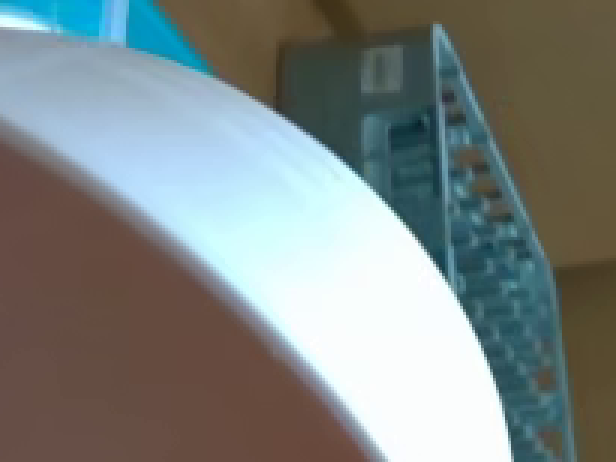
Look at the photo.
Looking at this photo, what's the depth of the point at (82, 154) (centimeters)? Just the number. 7.3
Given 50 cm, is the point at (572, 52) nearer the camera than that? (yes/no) No
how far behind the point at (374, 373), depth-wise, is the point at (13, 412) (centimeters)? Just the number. 6.5
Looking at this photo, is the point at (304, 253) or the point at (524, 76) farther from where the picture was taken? point at (524, 76)
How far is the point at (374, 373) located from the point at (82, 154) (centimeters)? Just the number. 2.7
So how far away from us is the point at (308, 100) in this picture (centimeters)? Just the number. 62.8
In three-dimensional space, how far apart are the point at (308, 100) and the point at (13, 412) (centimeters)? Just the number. 49.7
